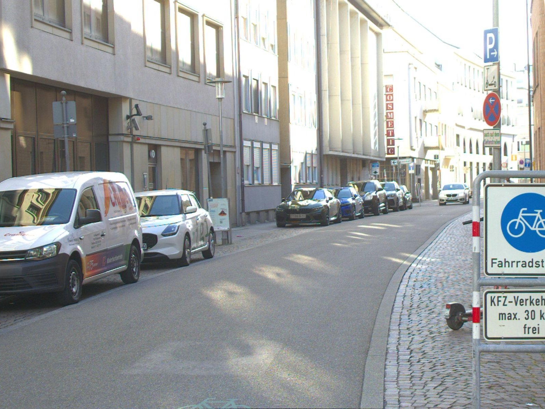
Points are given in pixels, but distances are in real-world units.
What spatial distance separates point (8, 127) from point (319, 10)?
35.2 m

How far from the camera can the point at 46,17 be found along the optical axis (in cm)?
2459

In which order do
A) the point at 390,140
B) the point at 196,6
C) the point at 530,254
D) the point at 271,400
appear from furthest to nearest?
1. the point at 390,140
2. the point at 196,6
3. the point at 271,400
4. the point at 530,254

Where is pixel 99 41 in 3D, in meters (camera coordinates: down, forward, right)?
(-3.87, 27.92, -4.13)

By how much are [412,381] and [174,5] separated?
26.8 metres

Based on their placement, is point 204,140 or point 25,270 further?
point 204,140

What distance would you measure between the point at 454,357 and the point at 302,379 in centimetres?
182

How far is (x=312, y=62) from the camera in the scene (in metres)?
54.6

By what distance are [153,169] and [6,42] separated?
31.6ft

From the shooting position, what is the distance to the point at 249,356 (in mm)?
10417

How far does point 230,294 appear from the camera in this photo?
52.5 feet

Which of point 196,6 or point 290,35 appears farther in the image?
point 290,35

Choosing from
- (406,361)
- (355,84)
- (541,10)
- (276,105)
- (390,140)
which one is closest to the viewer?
(406,361)

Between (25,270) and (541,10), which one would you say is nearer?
(25,270)

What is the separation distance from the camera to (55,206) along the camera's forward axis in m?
19.3

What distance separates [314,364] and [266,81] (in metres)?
36.3

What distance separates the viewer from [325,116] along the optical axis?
5793 centimetres

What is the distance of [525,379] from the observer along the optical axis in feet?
30.4

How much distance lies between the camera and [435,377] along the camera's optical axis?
9.35 m

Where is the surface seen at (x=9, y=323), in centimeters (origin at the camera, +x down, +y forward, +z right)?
(142, 1405, -317)

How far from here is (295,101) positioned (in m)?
51.7

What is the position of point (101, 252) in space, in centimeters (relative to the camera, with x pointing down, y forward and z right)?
(67, 1659, -242)

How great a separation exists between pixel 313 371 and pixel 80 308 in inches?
245
